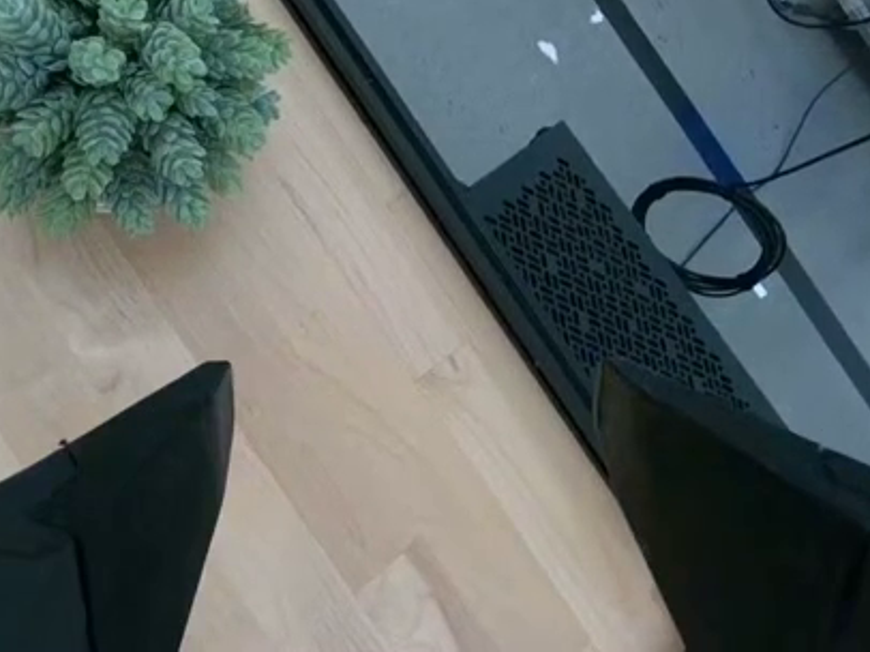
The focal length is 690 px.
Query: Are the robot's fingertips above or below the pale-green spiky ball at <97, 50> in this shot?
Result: below
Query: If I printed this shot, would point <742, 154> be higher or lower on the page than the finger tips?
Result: higher
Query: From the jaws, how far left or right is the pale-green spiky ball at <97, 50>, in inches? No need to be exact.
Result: 4 inches to the left
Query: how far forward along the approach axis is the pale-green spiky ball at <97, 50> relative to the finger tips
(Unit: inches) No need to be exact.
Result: roughly 6 inches
